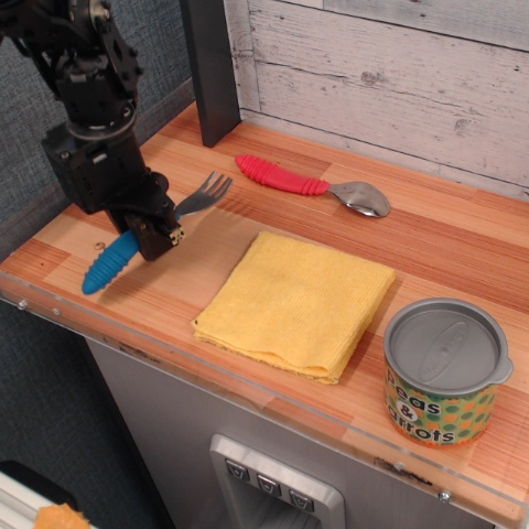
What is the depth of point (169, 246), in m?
0.47
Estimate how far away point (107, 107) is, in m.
0.38
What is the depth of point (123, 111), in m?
0.40
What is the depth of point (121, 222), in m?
0.48
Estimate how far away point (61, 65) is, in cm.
37.6
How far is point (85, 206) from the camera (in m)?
0.41
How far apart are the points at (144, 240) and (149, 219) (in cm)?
1.6
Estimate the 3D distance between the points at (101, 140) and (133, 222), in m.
0.06
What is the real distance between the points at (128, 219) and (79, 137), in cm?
6.5
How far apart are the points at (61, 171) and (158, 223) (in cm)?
6.4
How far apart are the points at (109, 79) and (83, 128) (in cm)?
3.5
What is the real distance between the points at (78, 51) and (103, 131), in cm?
4.7
